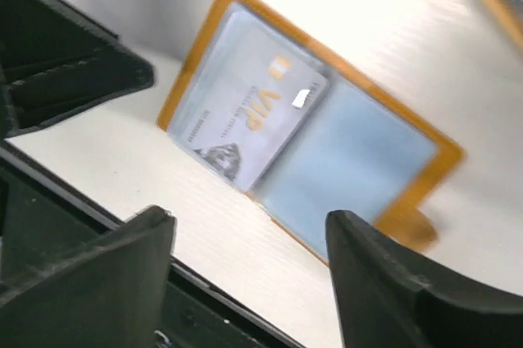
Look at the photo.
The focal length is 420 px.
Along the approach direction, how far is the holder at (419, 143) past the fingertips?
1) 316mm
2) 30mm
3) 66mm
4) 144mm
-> 3) 66mm
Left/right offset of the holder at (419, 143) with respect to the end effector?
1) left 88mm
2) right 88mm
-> 2) right 88mm
